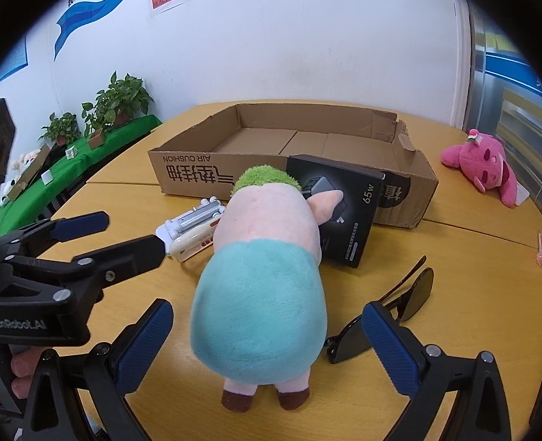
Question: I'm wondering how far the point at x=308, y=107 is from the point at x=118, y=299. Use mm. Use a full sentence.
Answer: The real-world distance between the point at x=118, y=299 and the point at x=308, y=107 is approximately 579 mm.

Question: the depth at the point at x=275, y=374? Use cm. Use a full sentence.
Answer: In camera coordinates, the point at x=275, y=374 has a depth of 10.8 cm.

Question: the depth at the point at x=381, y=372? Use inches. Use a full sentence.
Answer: Along the camera's viewing axis, the point at x=381, y=372 is 6.0 in out.

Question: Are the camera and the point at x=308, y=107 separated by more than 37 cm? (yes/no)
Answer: yes

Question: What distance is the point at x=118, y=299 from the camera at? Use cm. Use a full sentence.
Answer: Measured from the camera, the point at x=118, y=299 is 22.9 cm away.

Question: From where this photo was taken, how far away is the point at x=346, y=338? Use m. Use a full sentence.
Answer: The point at x=346, y=338 sits 0.159 m from the camera.

